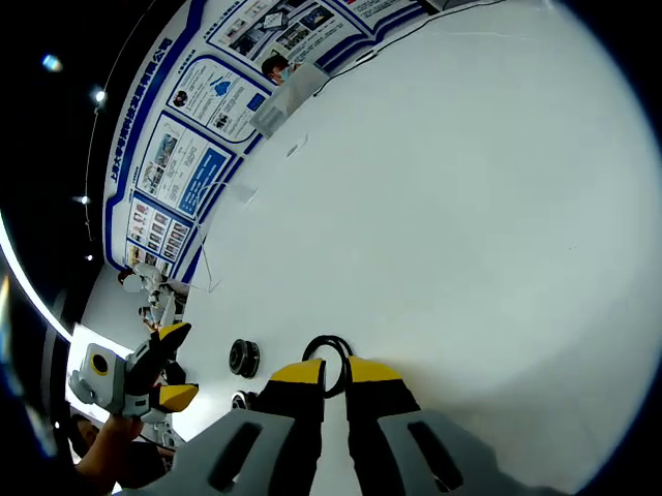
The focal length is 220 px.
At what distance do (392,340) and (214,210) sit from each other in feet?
9.44

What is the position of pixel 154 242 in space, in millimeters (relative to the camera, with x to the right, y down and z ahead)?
(-2782, -209, 2515)

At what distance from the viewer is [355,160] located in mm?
235

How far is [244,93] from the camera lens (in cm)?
147.7

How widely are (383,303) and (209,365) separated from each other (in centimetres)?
33.0

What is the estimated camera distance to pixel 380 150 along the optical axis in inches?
8.21

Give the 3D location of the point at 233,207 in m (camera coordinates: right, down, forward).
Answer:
(-0.350, -0.167, 0.680)

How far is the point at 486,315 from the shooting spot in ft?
0.28

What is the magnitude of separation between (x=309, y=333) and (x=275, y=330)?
0.05 m

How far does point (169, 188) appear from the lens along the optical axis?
2.00 meters

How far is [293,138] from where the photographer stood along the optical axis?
525 mm

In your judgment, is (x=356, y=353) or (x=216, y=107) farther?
(x=216, y=107)

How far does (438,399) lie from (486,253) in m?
0.08

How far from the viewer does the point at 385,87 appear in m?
0.28

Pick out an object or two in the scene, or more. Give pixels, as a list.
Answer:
- loose black rubber ring (329,348)

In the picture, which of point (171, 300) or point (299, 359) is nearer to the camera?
point (299, 359)

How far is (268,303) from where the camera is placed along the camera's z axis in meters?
0.23
